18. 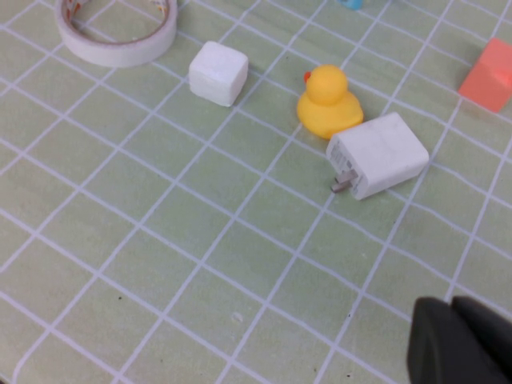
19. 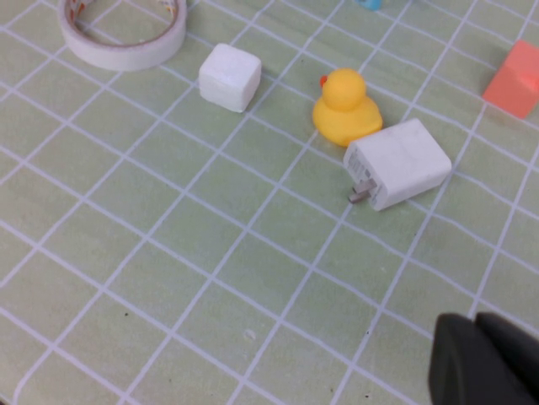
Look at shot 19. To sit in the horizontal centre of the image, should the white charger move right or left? left
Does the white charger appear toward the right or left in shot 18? right
